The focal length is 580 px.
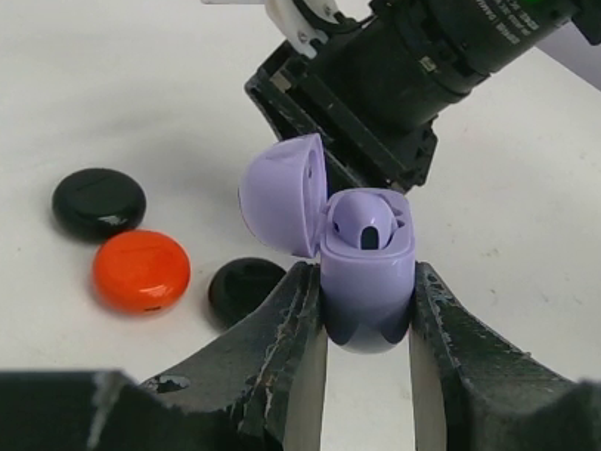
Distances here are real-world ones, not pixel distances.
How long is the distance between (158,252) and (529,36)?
0.213 m

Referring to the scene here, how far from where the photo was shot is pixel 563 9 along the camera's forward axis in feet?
0.718

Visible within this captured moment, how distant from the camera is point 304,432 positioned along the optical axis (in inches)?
3.95

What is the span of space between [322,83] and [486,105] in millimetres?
365

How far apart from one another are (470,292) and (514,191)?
14.1cm

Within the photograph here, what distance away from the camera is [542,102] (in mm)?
620

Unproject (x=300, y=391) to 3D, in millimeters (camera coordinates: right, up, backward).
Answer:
(0, -26, -93)

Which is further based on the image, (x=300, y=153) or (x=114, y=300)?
(x=114, y=300)

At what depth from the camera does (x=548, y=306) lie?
393 mm

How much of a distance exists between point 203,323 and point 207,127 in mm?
170

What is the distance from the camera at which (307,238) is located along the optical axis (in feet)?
0.390

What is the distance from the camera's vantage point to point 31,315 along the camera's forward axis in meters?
0.298

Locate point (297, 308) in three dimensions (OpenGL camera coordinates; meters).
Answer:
(0.000, -0.015, -0.109)

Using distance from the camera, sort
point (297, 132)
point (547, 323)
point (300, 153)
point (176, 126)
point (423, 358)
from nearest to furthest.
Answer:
1. point (423, 358)
2. point (300, 153)
3. point (297, 132)
4. point (547, 323)
5. point (176, 126)

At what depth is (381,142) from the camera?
27.6cm

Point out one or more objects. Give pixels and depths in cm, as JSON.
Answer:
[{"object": "lilac charging case", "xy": [368, 280], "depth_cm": 11.5}]

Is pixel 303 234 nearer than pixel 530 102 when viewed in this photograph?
Yes

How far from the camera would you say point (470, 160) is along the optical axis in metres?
0.497
